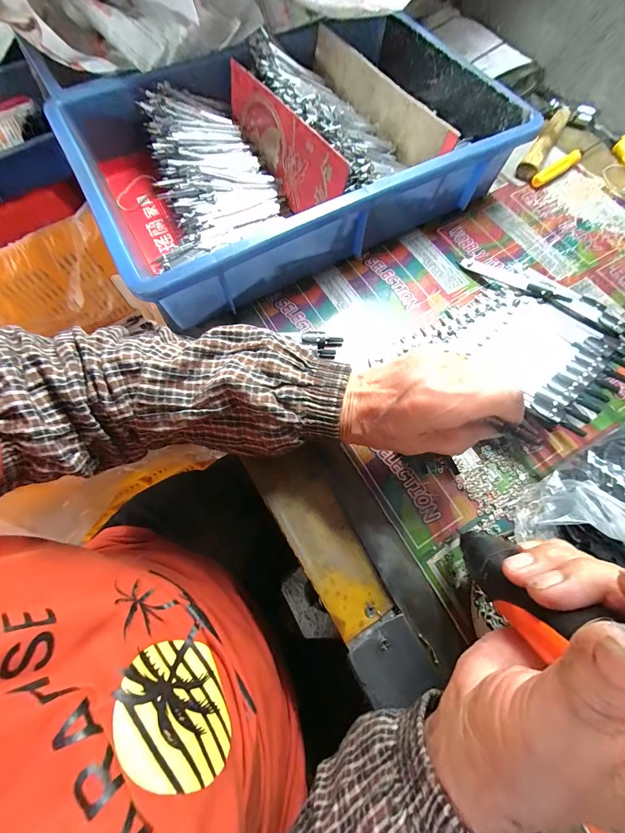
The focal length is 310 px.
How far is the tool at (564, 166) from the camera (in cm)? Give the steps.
Edges: (531, 187), (599, 142)
Actual span across the view ≈ 10.3 cm
Span in the image = sqrt((599 - 531)^2 + (187 - 142)^2) = 82 px
Depth = focal length * actual span / span in the image = 310 * 10.3 / 82 = 38.9 cm
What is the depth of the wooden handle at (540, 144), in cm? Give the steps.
Edges: (567, 106), (519, 179)
Actual span across the view ≈ 11.3 cm
Span in the image = sqrt((567 - 519)^2 + (179 - 106)^2) = 87 px
Depth = focal length * actual span / span in the image = 310 * 11.3 / 87 = 40.3 cm
